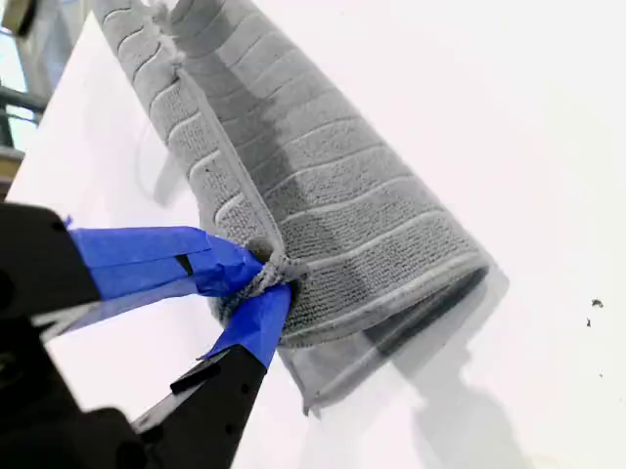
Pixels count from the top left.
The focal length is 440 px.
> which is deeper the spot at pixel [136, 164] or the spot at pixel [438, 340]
spot at pixel [136, 164]
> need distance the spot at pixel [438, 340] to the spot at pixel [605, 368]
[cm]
6.4
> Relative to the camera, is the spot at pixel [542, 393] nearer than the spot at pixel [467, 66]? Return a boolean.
true
